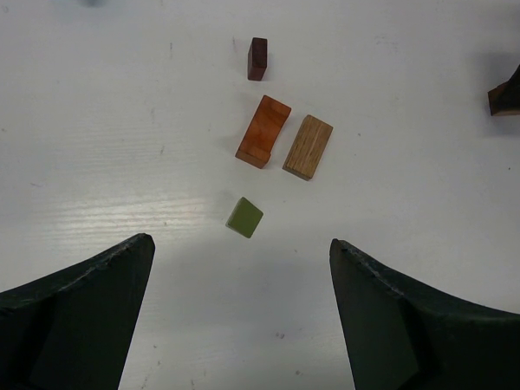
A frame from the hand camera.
The dark brown cube at 257,56 is the target; the vertical direction the tan-brown rectangle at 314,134 needs to travel in the image is up.
The tan-brown rectangle is, relative to the gripper in this image, on the right.
The gripper lines up with the small red-brown block at 271,114 by moving to the right.
